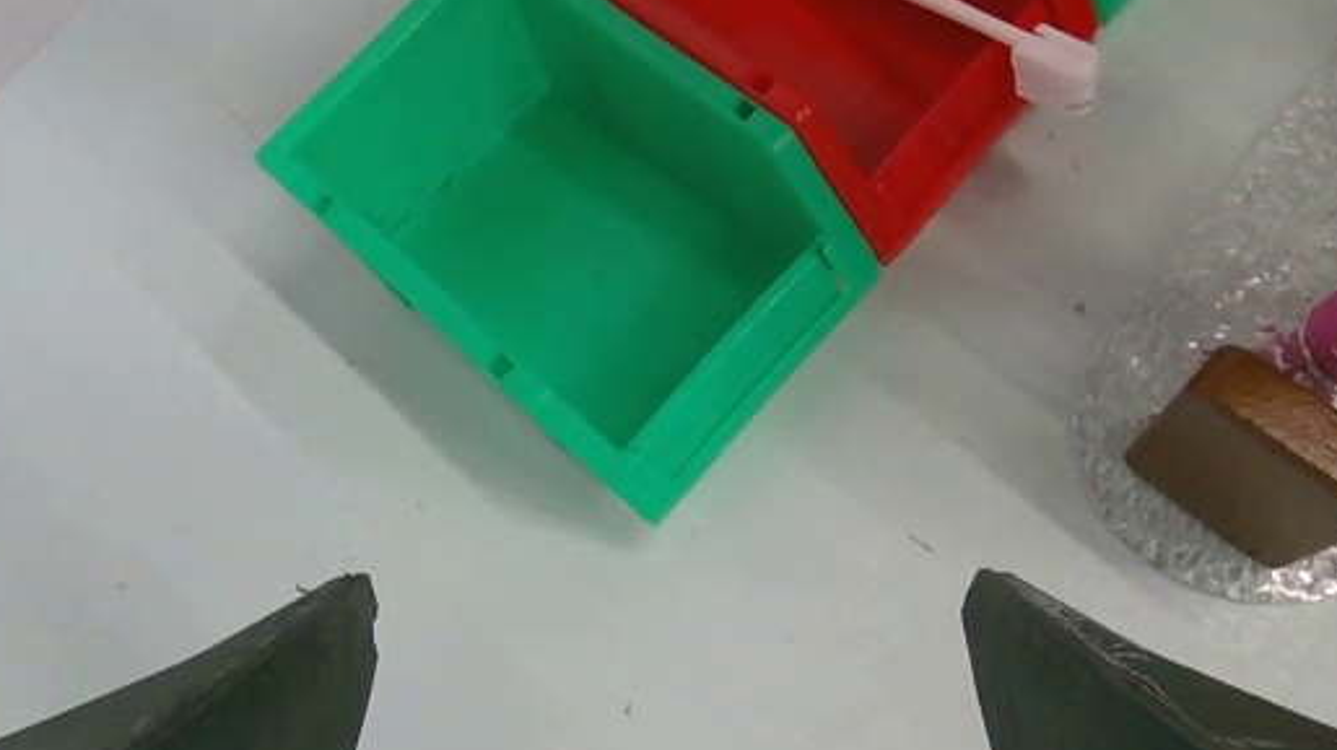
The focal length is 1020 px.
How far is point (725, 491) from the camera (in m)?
0.37
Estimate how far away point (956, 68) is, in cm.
39.9
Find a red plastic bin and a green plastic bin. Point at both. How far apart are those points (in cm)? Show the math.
Red plastic bin: pixel (896, 99), depth ~ 40.0 cm
Green plastic bin: pixel (598, 216), depth ~ 41.0 cm
Difference in the image plane ~ 12.7 cm
Depth difference = 41.0 - 40.0 = 1.0 cm
Distance = sqrt(difference in the image plane**2 + depth difference**2) = sqrt(12.7**2 + 1.0**2) = 12.7 cm
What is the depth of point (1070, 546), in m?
0.35
